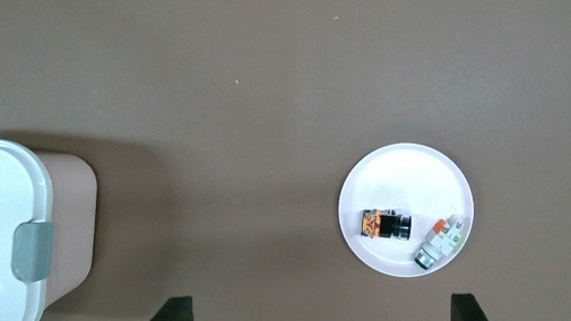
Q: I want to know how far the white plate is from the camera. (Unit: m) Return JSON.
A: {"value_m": 0.614}
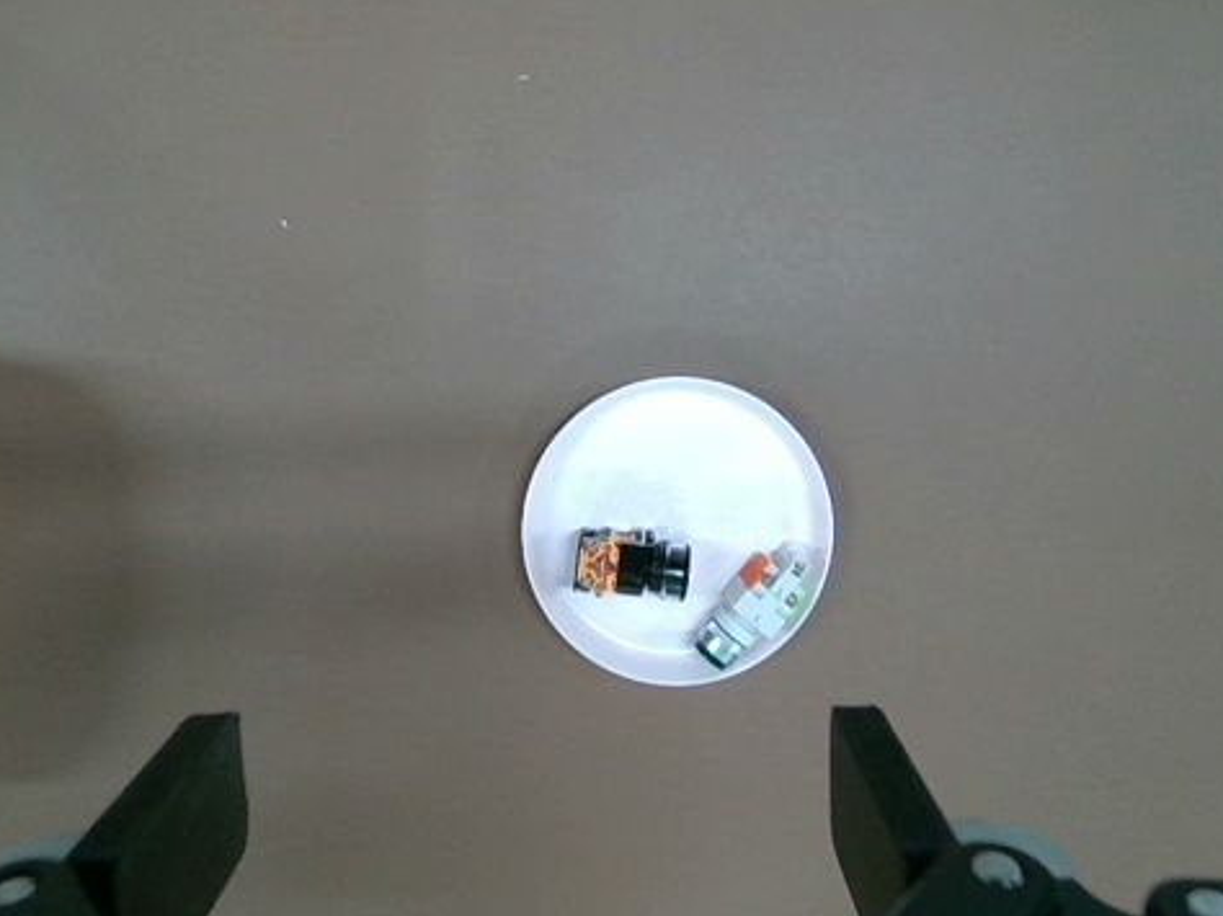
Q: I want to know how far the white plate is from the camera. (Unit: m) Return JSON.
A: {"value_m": 0.604}
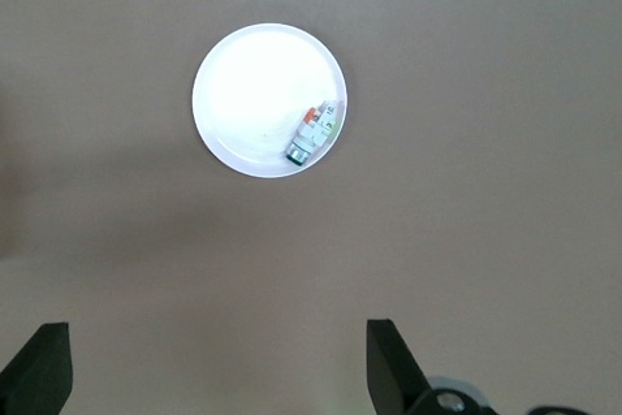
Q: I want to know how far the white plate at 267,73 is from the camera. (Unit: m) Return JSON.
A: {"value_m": 0.610}
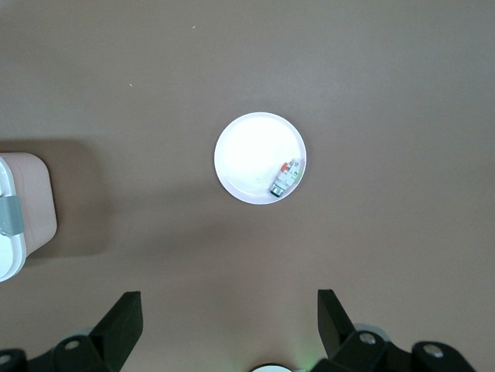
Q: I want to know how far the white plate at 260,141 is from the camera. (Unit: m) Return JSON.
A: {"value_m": 0.609}
